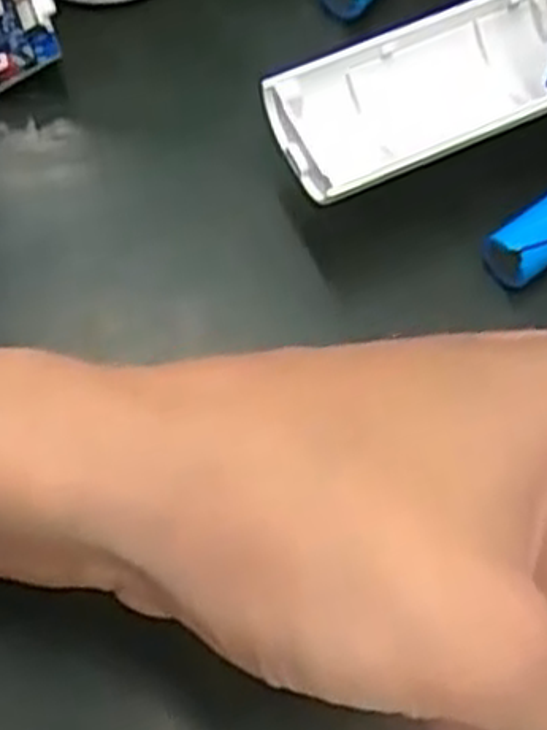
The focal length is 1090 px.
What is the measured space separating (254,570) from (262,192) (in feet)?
0.513

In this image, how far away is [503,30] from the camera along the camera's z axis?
10.62 inches

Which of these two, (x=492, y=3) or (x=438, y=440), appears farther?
(x=492, y=3)

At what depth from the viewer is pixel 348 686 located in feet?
0.507

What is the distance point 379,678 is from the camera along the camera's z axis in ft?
0.496

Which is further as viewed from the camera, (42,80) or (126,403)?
(42,80)

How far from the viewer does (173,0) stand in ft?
0.997

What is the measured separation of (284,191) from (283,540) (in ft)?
0.507

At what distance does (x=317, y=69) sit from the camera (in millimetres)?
254

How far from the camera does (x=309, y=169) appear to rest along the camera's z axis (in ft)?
0.821

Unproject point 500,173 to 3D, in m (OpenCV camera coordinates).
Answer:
(0.060, -0.050, 0.290)

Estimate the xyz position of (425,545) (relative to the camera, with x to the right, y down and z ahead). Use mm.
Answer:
(21, 25, 152)

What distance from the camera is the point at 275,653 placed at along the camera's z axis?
0.153 meters

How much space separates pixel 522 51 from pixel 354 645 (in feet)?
0.584

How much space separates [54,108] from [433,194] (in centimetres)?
10.1

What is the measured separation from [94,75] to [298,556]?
0.575 ft

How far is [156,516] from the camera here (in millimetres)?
153

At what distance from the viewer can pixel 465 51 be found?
0.881 ft

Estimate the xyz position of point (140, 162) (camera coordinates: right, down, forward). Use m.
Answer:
(-0.034, -0.051, 0.282)
